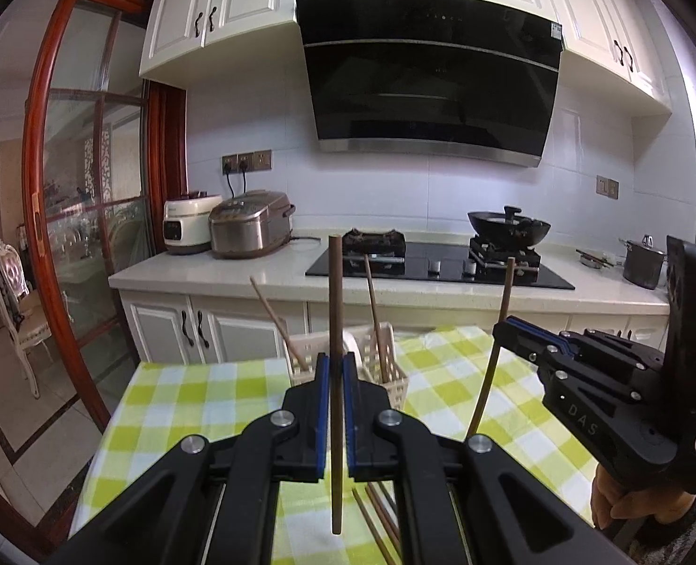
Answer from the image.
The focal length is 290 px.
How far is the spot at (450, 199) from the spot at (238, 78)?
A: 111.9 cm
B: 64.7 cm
A
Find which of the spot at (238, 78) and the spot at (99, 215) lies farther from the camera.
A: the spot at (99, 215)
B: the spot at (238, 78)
B
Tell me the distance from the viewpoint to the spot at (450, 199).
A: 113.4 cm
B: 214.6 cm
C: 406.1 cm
A
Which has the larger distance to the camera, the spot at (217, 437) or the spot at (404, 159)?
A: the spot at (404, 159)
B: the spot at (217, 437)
A
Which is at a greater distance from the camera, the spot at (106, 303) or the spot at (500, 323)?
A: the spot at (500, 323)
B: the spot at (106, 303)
B
